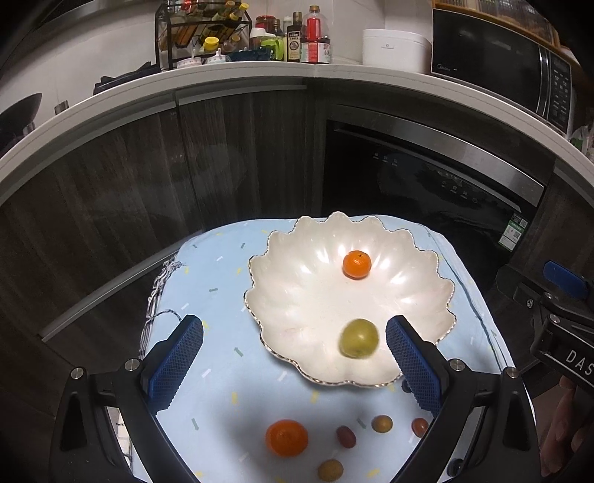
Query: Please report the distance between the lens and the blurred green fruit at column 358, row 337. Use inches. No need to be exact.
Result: From where the picture was taken, the blurred green fruit at column 358, row 337 is about 9 in away.
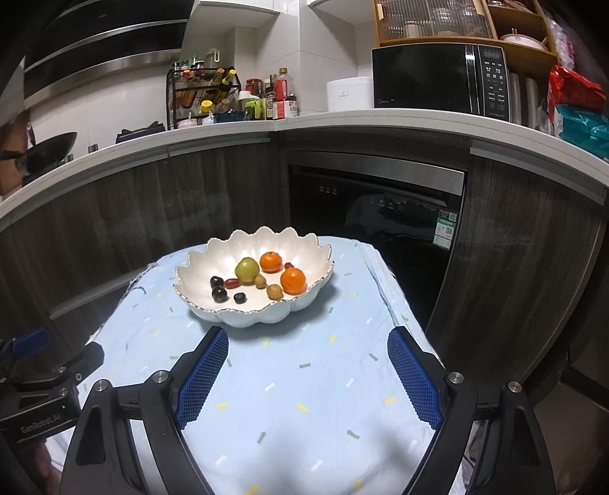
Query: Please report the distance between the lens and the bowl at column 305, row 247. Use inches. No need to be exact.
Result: From where the picture was taken, the bowl at column 305, row 247 is about 19 in away.
